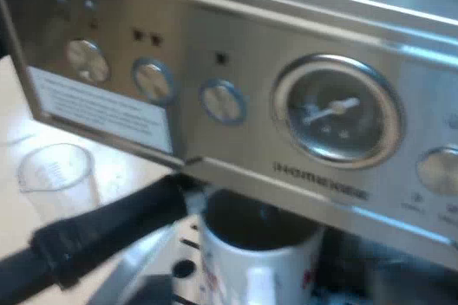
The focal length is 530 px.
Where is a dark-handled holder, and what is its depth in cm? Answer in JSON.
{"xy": [97, 227], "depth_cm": 25.3}
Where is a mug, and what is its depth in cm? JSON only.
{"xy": [223, 288], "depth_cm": 33.7}
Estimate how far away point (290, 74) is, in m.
0.180
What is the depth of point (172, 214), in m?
0.270
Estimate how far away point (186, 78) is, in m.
0.201
